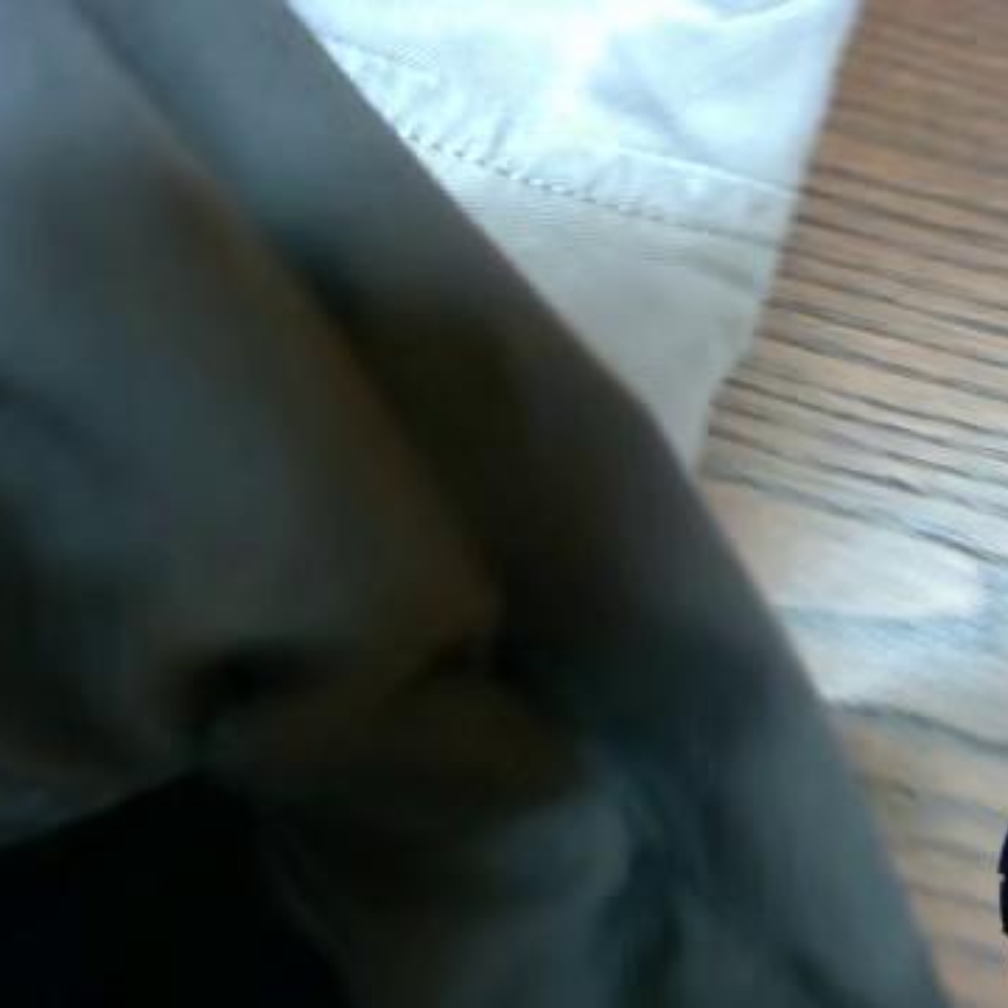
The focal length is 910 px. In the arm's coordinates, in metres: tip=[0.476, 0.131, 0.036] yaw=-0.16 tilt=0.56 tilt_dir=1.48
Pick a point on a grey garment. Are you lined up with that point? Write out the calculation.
Grey garment: at (205, 494)
Going straight down, the gripper lands at: (628, 753)
Offset right in the picture ≈ -0.066 m
Offset up in the picture ≈ 0.040 m
Picture right, in the arm's axes = (cos(yaw), sin(yaw)) = (cos(-0.16), sin(-0.16)) = (0.987, -0.159)
Picture up, in the arm's axes = (-sin(yaw), cos(yaw)) = (0.159, 0.987)
Move = offset right × picture right + offset up × picture up = -0.066 × (0.987, -0.159) + 0.040 × (0.159, 0.987) = (-0.059, 0.050) m
Target = tip + move = (0.476, 0.131) + (-0.059, 0.050) = (0.417, 0.181) m
Distance to move = √((-0.059)² + 0.050²) = 0.077 m
Lined up (within 0.02 m)? 0.077 ≥ 0.02, so no
